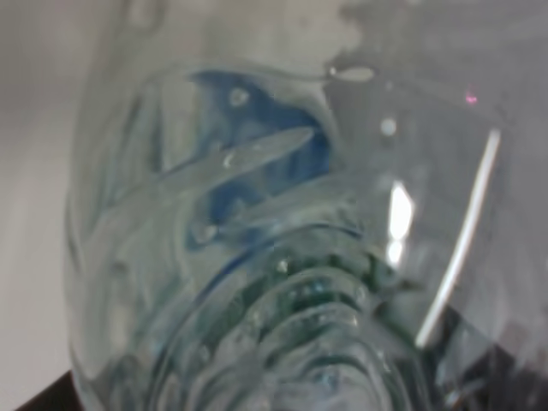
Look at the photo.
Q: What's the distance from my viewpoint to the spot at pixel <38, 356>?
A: 216 millimeters
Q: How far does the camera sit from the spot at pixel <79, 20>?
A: 203 millimeters
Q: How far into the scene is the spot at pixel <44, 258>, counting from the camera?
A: 209 millimeters
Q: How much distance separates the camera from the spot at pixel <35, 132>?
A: 194 millimeters
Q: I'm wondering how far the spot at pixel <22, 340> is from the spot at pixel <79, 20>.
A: 129 millimeters
